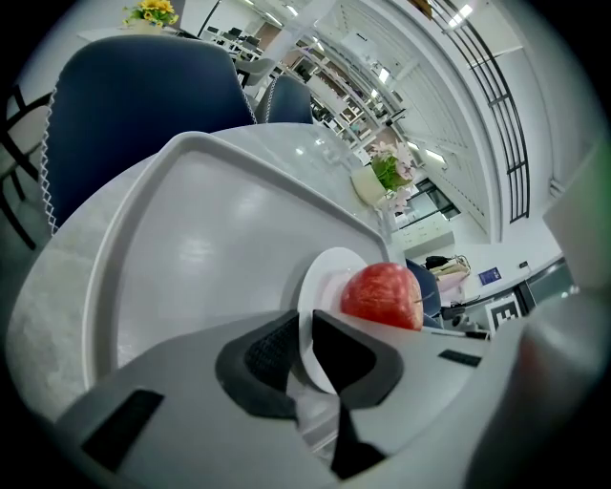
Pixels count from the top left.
point (237, 197) z distance from camera: 12 centimeters
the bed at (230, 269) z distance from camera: Not visible
